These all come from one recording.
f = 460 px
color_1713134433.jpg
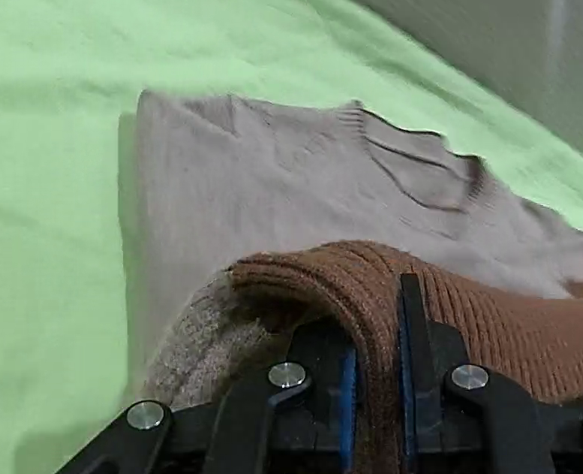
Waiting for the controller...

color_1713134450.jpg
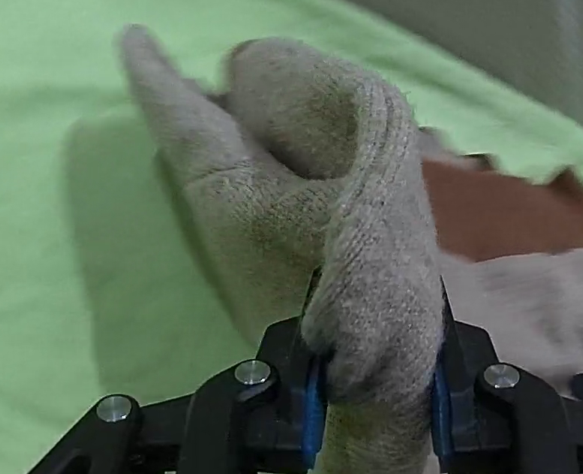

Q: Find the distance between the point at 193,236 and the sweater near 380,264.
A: About 18.1 centimetres.
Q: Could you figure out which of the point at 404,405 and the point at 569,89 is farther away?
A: the point at 569,89
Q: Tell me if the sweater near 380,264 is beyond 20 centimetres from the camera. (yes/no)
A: no
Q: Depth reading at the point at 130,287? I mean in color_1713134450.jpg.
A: Somewhere near 22.3 centimetres.
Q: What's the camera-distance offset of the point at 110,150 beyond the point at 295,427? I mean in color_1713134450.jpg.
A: Around 18.7 centimetres, I think.
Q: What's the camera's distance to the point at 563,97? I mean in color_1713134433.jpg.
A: About 45.4 centimetres from the camera.
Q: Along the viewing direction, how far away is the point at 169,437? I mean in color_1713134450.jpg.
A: 7.5 centimetres from the camera.
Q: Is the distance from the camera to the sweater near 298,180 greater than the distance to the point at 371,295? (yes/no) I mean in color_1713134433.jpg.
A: yes
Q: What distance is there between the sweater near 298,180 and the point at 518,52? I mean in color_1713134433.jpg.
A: Around 27.7 centimetres, point to point.
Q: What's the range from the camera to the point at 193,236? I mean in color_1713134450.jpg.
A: The depth is 25.4 centimetres.
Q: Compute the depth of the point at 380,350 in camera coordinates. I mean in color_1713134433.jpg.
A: 9.3 centimetres, roughly.
